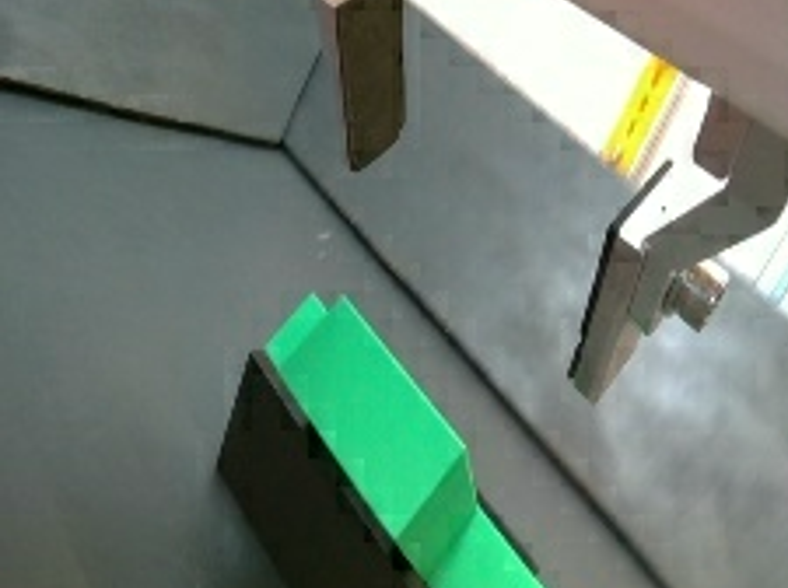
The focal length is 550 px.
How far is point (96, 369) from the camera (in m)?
0.245
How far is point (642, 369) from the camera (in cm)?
41.9
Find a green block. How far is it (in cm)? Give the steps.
Pixel: (401, 453)
Edges: (387, 526), (466, 469)
Apparent size = √((466 − 387)² + (526 − 469)²) = 97 px
Actual size ≈ 2.9 cm
Distance from the camera = focal length × actual size / apparent size = 550 × 2.9 / 97 = 16.4 cm
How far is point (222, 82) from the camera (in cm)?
48.0
